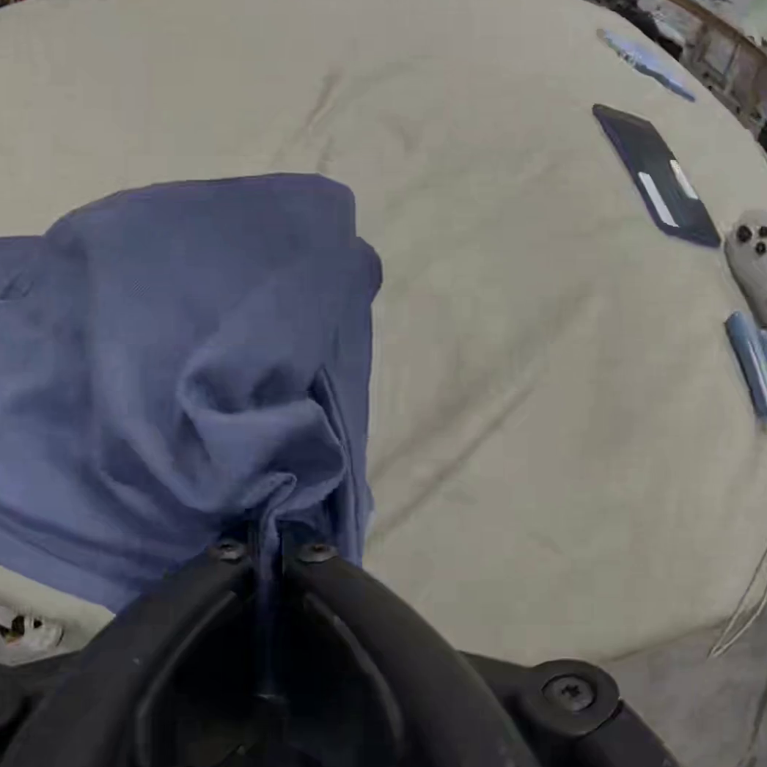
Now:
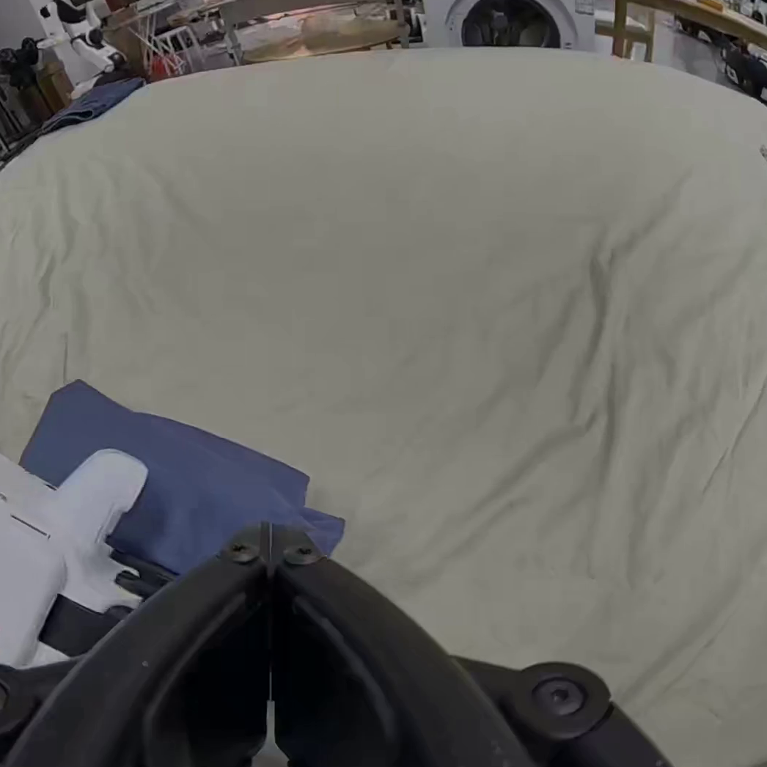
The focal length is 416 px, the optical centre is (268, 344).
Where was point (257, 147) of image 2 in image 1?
[55, 38]
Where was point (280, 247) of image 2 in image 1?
[38, 101]
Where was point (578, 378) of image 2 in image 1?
[287, 148]
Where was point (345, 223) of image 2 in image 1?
[101, 74]
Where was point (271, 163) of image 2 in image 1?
[61, 47]
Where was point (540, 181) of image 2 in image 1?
[307, 27]
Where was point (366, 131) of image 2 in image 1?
[156, 13]
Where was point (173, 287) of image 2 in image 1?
out of view
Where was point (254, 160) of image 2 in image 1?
[48, 48]
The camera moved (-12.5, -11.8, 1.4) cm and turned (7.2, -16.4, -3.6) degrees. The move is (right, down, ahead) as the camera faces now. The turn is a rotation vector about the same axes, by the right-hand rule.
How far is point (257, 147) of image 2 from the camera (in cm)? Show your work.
Match in image 1: (55, 38)
Lens distortion: too large to triangulate
Depth ≈ 56.9 cm
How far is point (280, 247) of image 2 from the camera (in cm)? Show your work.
Match in image 1: (38, 101)
Lens distortion: too large to triangulate
Depth ≈ 40.9 cm
